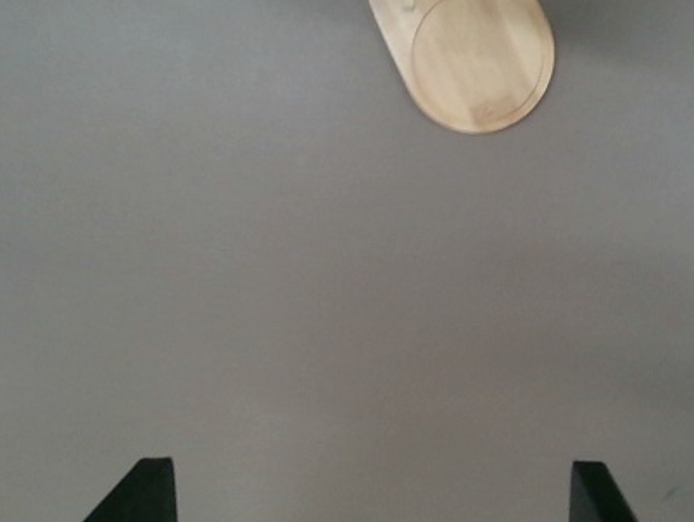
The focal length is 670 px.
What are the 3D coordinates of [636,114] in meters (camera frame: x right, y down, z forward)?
(0.267, -0.135, 0.593)

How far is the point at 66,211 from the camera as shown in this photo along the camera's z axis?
26.59 inches

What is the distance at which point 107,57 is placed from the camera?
2.111 ft

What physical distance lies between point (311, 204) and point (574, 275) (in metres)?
0.260

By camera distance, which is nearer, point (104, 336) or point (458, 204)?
point (458, 204)

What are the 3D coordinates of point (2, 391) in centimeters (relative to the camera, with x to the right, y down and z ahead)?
(-34.9, 13.3, 71.9)

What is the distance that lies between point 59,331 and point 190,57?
301 mm

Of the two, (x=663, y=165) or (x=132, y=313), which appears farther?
(x=132, y=313)

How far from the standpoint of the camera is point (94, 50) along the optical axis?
0.644 metres

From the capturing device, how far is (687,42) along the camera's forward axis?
0.576 metres

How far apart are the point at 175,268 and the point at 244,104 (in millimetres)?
173

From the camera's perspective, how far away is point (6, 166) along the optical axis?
2.213 ft

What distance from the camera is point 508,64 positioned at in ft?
1.935

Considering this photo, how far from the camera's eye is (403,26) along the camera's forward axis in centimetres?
59.6

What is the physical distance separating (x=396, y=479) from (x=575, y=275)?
275 millimetres

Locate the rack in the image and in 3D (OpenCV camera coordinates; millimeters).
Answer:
(465, 50), at (107, -189, 593)

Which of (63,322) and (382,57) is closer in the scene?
(382,57)

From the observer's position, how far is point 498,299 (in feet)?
2.096
